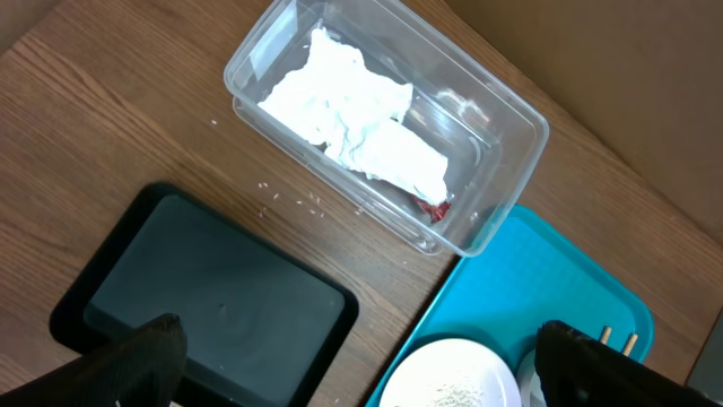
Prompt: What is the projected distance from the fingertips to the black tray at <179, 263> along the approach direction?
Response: 0.272m

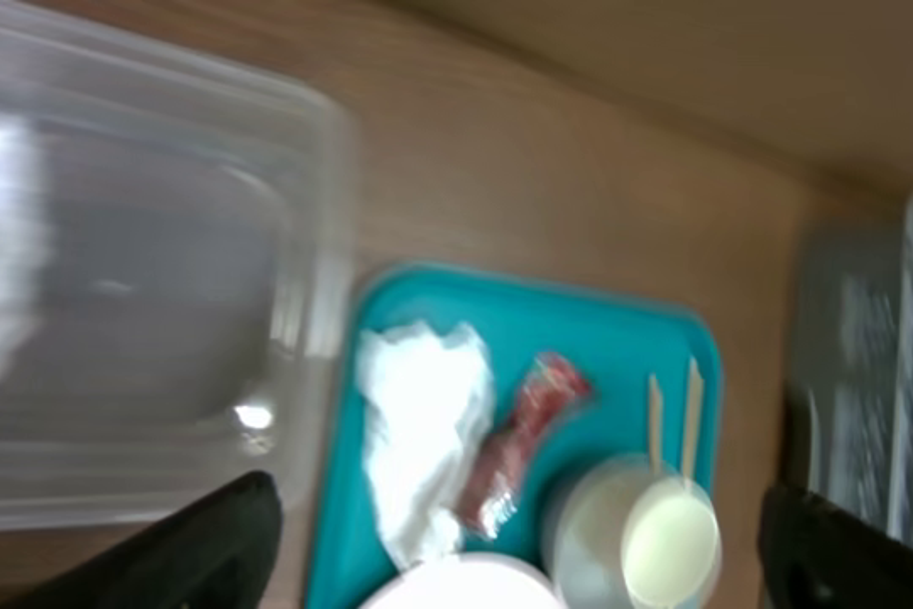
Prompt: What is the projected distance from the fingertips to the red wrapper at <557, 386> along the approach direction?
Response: 0.268m

